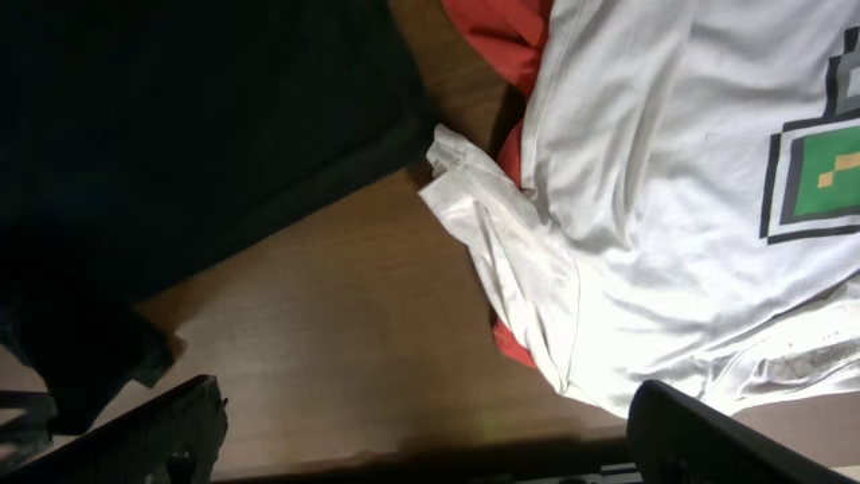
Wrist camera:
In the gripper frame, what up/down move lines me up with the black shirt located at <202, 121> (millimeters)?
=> Go 23 mm up.
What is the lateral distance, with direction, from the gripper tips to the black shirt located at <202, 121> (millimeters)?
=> 153 mm to the left, roughly.
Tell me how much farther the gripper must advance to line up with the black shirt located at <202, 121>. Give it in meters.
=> That'd be 0.226 m.
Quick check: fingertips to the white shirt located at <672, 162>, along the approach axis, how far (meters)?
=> 0.188 m more.
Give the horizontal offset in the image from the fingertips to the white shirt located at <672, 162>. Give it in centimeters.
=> Roughly 14.8 cm to the right.
